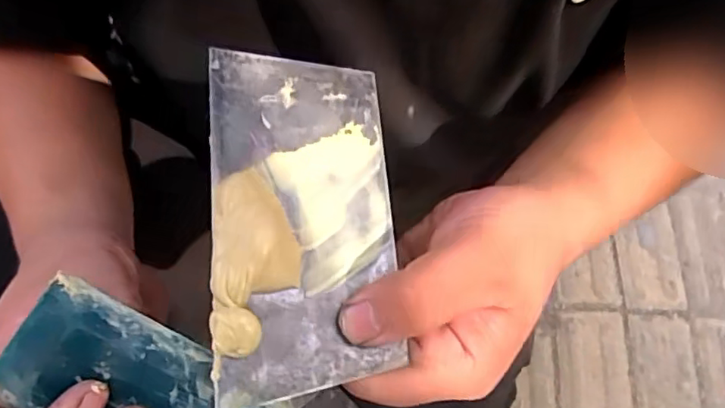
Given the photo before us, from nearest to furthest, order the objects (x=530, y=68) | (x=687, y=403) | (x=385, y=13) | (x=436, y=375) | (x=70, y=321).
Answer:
1. (x=70, y=321)
2. (x=436, y=375)
3. (x=385, y=13)
4. (x=530, y=68)
5. (x=687, y=403)

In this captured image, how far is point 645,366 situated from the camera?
841 millimetres

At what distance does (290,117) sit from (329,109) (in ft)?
0.062

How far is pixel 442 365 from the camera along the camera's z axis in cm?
22.1

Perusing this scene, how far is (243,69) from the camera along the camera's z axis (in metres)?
0.239

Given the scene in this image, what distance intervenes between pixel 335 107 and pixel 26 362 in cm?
15.3

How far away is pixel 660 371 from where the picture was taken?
84.5 centimetres

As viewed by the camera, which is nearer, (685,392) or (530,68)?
(530,68)

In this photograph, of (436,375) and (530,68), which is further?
(530,68)

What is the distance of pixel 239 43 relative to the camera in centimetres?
31.9

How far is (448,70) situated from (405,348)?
0.538ft

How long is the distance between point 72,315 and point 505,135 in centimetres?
29.6

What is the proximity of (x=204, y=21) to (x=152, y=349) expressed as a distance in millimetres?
180

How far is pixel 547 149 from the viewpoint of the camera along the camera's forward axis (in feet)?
1.060

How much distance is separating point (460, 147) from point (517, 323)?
0.207m

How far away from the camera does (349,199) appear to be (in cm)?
24.0

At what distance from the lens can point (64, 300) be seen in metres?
0.190

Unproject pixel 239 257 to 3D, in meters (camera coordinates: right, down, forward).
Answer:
(-0.044, 0.019, 0.206)

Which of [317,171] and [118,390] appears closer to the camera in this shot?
[118,390]

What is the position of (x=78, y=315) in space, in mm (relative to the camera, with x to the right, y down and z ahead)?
(-96, 38, 193)

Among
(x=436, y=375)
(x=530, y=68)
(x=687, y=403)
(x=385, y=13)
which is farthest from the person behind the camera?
(x=687, y=403)

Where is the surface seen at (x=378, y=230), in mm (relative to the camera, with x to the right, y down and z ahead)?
(6, 11, 242)

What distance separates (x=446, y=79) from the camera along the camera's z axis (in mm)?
331
